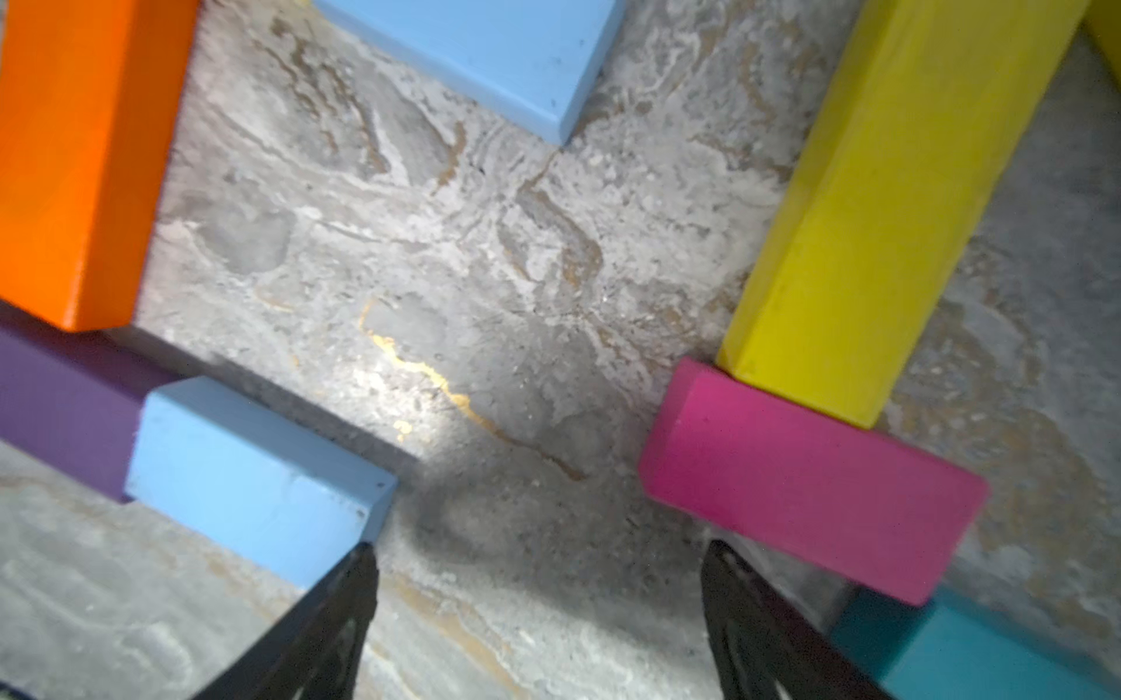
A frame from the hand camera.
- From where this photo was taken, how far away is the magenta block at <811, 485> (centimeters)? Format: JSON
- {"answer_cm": 8.0}
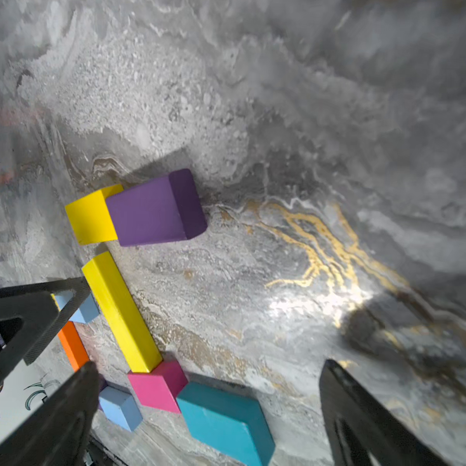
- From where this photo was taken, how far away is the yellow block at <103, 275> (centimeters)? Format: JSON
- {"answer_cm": 19.3}
